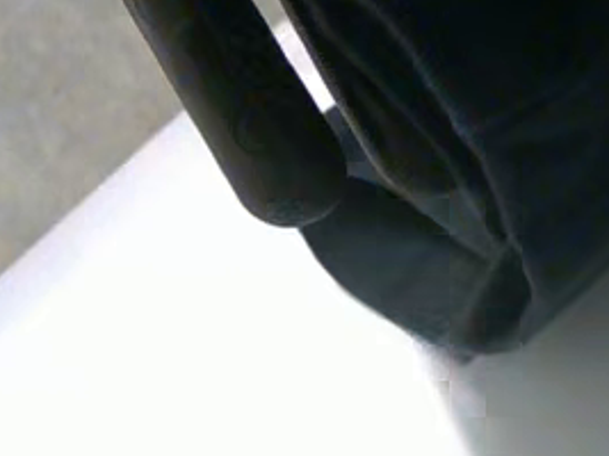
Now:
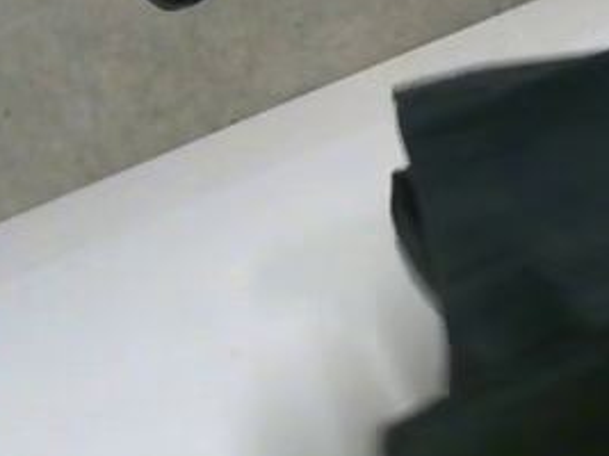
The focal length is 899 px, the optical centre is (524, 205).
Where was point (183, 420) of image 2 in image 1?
[303, 320]
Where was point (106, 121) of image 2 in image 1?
[148, 69]
